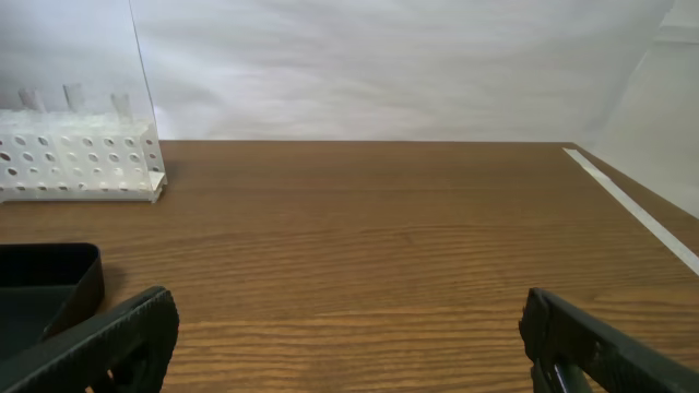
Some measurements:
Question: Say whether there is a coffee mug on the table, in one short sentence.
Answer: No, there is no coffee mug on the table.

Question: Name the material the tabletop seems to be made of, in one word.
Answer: Wood

Question: Nearer to camera: the rack at column 75, row 162, or the white wall at column 381, row 66?
Answer: The rack is the nearer one.

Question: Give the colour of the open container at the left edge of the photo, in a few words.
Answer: Black

Question: Figure out whether the point at column 433, row 112 or the point at column 415, row 302 is nearer the camera.
Answer: The point at column 415, row 302, it seems.

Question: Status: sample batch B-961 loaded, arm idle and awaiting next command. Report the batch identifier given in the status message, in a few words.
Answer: Batch B-961

